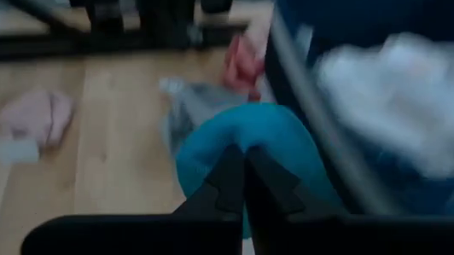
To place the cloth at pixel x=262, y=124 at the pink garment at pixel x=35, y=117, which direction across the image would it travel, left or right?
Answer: left
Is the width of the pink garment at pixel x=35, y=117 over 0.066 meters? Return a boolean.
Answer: true
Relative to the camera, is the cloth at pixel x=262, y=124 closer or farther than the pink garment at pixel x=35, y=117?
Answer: closer
